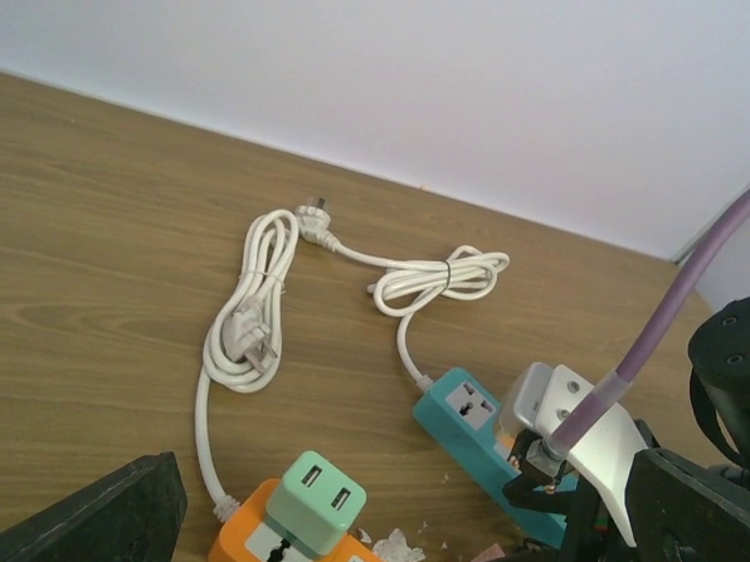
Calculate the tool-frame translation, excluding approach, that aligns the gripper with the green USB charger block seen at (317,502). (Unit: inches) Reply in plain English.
To center the green USB charger block seen at (317,502) on the tool axis, the gripper moves 1.6 inches left and 4.4 inches down.
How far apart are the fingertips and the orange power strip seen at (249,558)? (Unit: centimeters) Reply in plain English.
Right now, the orange power strip seen at (249,558) is 19.1 centimeters from the gripper tips.
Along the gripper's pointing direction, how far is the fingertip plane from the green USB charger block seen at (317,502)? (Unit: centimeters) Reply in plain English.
Moving straight along its axis, the tool tip reaches the level of the green USB charger block seen at (317,502) after 9.9 centimeters.
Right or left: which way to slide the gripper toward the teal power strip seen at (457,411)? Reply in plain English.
The side of the gripper that the teal power strip seen at (457,411) is on is the right.
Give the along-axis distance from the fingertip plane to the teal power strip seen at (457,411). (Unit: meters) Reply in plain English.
The teal power strip seen at (457,411) lies ahead of the gripper tips, along the gripper axis, by 0.230 meters.
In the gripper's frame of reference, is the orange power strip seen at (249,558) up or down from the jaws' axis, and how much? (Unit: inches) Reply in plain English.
For the arm to point straight at the orange power strip seen at (249,558), its up/down shift in the end effector's frame is 5.8 inches down.
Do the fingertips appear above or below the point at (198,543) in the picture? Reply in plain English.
In the picture, the fingertips are above the point at (198,543).
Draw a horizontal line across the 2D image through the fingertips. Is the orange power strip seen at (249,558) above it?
No.
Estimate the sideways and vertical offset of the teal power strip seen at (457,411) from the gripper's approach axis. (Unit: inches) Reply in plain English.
The in-plane displacement from the gripper axis to the teal power strip seen at (457,411) amounts to 1.6 inches right and 6.3 inches down.
